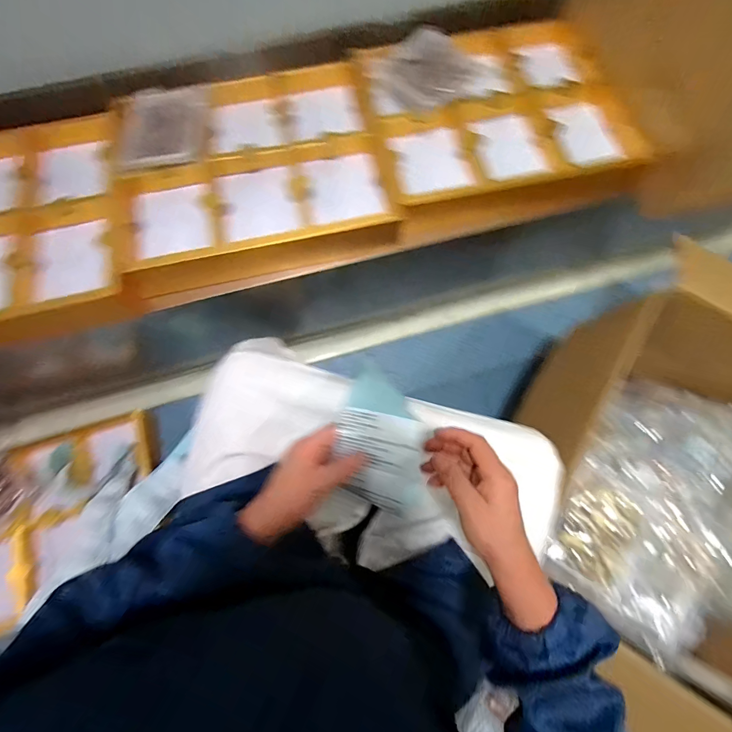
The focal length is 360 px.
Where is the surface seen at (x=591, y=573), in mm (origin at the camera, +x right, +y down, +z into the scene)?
(342, 314, 534)

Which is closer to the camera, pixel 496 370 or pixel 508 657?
pixel 508 657

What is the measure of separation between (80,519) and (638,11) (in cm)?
145.0

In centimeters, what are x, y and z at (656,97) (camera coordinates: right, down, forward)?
(49.9, -45.8, 60.8)

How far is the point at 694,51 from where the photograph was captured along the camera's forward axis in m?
0.572

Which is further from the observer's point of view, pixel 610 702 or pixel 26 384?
pixel 26 384

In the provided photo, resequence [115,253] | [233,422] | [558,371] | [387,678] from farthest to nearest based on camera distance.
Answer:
[558,371] → [115,253] → [233,422] → [387,678]

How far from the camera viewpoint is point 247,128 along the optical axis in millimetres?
717

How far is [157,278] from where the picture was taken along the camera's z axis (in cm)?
59.2

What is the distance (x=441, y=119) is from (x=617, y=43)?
33.4 centimetres

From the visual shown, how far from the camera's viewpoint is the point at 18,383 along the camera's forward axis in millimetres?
797

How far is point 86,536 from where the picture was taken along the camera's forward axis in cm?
78.0

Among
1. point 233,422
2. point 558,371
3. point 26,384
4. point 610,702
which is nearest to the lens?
point 610,702

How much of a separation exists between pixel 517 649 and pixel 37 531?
101.4 cm

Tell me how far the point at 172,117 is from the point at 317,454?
0.657m

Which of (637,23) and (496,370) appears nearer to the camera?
(637,23)

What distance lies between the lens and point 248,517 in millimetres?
333

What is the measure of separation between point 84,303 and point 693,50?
105.2 cm

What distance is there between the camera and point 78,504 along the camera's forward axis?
0.829 metres

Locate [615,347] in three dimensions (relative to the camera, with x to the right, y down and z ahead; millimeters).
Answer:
(426, -31, 603)

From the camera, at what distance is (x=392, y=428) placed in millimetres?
368

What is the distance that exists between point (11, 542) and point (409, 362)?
101.9 centimetres

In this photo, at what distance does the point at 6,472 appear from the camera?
797 millimetres
